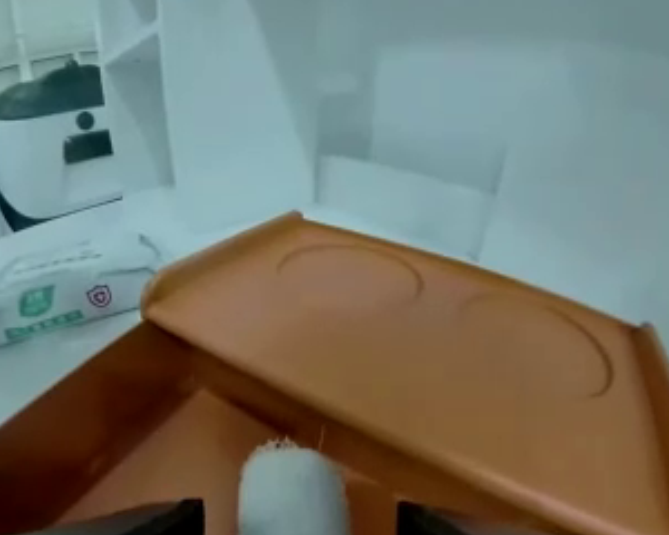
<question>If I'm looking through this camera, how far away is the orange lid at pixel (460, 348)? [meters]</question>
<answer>Approximately 0.139 meters.</answer>
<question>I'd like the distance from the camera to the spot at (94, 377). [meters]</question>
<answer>Maybe 0.123 meters.</answer>
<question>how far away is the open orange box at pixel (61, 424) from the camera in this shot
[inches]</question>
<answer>I'd estimate 4.2 inches.</answer>
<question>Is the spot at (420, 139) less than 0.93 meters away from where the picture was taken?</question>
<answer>yes</answer>
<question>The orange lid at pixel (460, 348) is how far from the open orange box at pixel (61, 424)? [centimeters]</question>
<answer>Estimated: 17.8 centimeters.</answer>
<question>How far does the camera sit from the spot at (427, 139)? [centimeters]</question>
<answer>About 48.1 centimeters from the camera.</answer>
